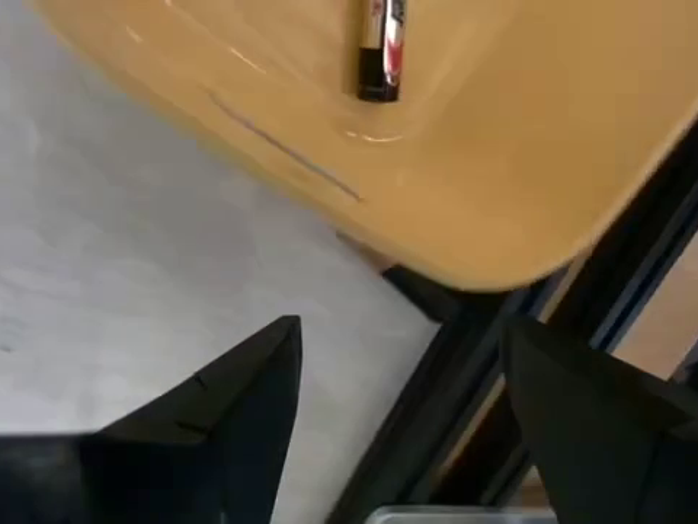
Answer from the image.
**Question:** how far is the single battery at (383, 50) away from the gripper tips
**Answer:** 0.070m.

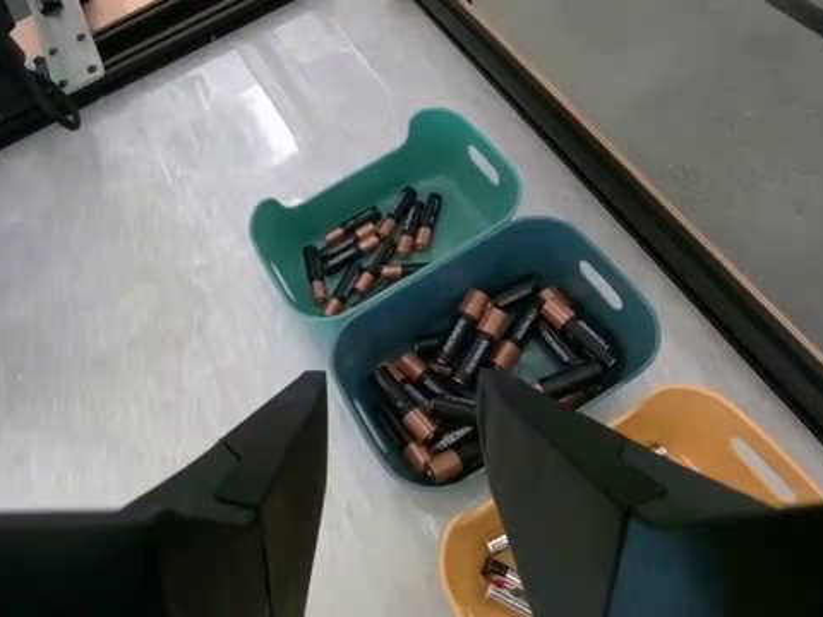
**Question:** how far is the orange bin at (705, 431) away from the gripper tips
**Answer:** 0.225m.

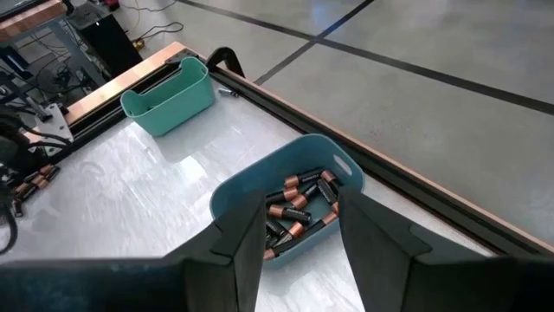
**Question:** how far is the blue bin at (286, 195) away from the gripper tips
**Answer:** 0.229m.

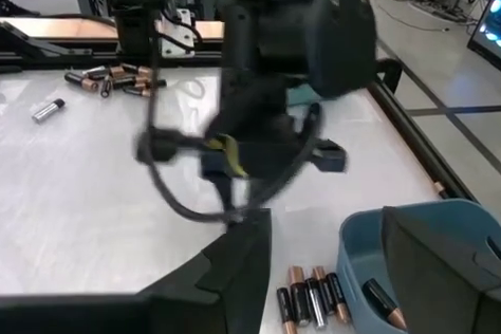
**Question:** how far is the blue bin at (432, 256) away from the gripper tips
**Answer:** 0.041m.

